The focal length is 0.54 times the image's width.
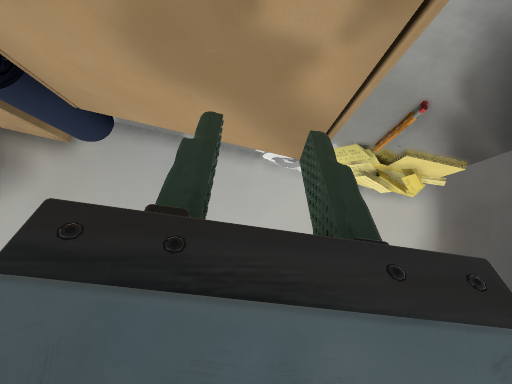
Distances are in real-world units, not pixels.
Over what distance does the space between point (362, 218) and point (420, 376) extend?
5.5 cm

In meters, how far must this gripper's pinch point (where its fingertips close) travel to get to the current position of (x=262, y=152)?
0.535

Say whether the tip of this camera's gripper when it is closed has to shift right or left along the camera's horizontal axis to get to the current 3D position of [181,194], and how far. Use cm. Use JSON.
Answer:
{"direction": "left", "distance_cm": 2.7}

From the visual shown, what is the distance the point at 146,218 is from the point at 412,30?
0.521ft

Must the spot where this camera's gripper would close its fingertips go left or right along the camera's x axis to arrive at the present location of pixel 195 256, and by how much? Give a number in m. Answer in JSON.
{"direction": "left", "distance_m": 0.016}

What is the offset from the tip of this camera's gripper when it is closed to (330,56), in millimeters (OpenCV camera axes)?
(43, -57, 28)

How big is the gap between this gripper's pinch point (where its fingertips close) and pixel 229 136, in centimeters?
23.4

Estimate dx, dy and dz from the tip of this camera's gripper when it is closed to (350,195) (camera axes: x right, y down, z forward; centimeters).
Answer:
(3.2, 2.9, -4.3)

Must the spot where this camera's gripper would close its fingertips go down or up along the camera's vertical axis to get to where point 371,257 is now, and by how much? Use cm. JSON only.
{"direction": "down", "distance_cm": 4.4}

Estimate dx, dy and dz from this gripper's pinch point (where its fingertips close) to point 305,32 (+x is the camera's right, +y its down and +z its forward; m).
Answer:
(0.024, -0.063, 0.013)

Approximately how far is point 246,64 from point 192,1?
0.188 feet

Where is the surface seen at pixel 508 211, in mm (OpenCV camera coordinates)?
(593, 46, 668)

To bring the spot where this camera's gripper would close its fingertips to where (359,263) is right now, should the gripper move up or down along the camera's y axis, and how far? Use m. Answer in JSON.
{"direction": "down", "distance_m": 0.045}

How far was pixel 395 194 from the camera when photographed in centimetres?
68.0

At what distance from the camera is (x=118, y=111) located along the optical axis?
381 mm

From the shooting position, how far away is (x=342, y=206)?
10.1cm

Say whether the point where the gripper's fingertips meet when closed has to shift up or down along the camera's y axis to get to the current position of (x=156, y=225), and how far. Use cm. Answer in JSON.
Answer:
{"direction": "down", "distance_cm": 3.6}

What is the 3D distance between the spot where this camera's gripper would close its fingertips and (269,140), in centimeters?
20.9

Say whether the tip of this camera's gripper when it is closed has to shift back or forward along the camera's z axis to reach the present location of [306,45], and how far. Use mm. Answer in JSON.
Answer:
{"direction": "forward", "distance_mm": 24}

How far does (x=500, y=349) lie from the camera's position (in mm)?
55
